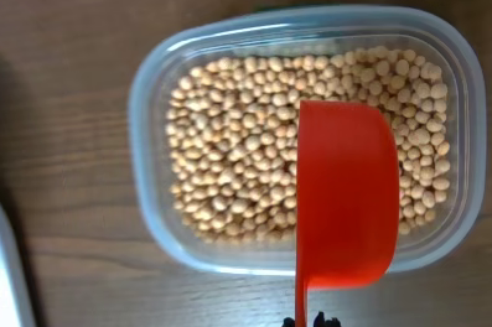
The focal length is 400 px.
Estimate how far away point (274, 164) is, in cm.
20.0
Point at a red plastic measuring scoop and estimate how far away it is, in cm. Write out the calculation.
Pixel: (347, 172)
Endpoints: (296, 228), (397, 230)
Size in the image = √((397 − 296)² + (230 − 228)²) = 101 px
Real size ≈ 2.5 cm
Distance = focal length × real size ÷ size in the image = 400 × 2.5 ÷ 101 = 9.9 cm
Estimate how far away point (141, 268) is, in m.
0.28
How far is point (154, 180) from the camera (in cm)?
19.5
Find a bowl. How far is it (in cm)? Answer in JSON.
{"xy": [315, 30], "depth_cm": 17.4}
